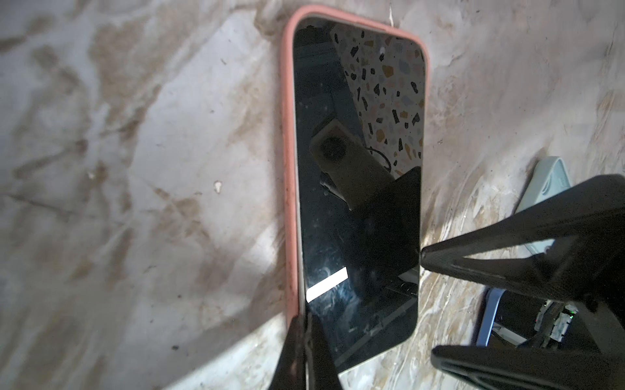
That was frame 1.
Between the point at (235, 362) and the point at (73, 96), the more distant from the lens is the point at (235, 362).
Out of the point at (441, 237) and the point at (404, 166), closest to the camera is the point at (404, 166).
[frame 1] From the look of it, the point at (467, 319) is 195 millimetres from the camera.
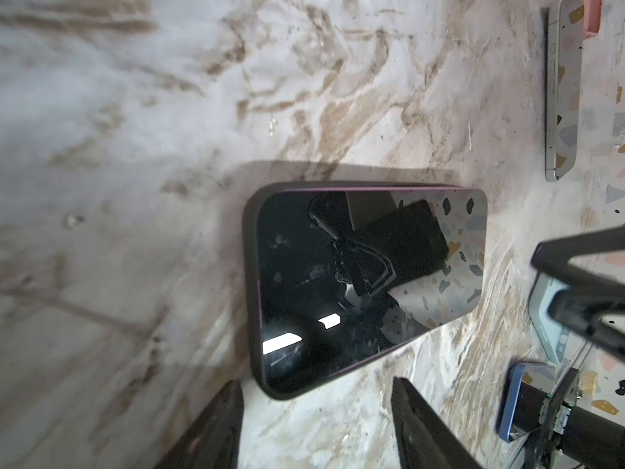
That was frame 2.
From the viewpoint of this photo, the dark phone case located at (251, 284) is 89 millimetres away.
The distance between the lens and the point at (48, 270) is 67 millimetres.
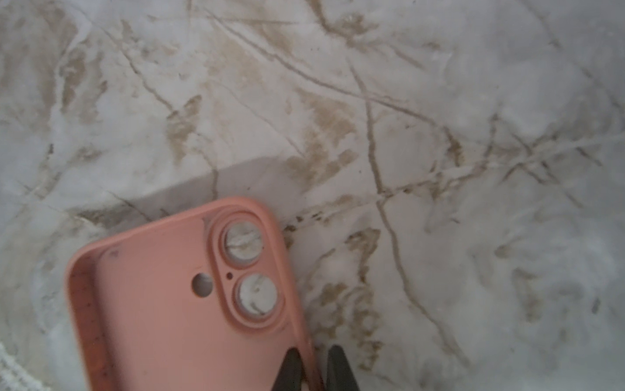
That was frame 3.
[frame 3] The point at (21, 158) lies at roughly 116 millimetres from the camera.
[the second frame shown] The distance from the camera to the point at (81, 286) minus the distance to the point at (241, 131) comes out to -21 millimetres.
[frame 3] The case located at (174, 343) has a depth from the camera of 104 millimetres.
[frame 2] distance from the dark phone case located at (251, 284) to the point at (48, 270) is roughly 51 millimetres
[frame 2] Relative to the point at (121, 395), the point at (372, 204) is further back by 35 millimetres.
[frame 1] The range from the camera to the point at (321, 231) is 99 millimetres.
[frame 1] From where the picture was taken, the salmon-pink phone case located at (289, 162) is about 92 millimetres away.
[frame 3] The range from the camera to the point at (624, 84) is 92 millimetres.
